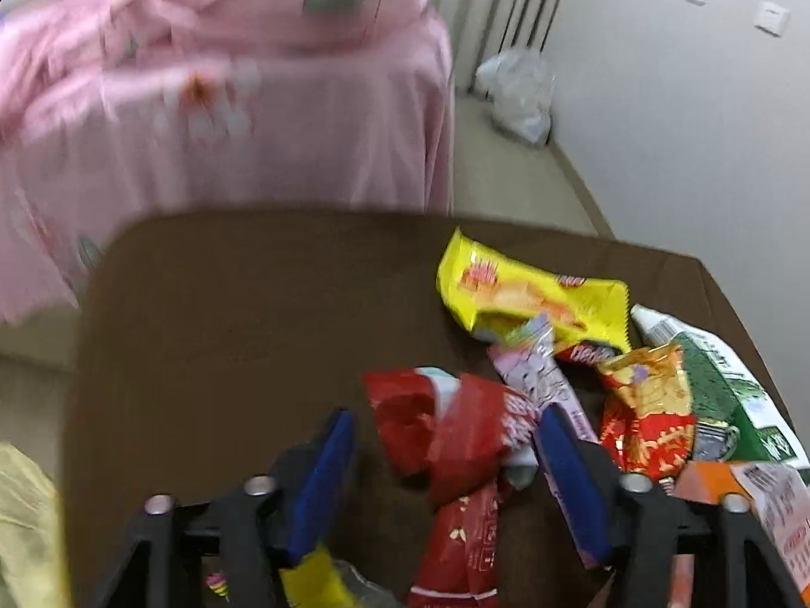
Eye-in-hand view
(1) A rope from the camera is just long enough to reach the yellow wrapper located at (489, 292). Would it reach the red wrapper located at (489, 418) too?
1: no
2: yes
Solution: 2
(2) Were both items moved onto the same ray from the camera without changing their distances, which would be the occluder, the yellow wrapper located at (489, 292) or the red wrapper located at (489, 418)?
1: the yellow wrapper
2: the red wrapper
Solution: 2
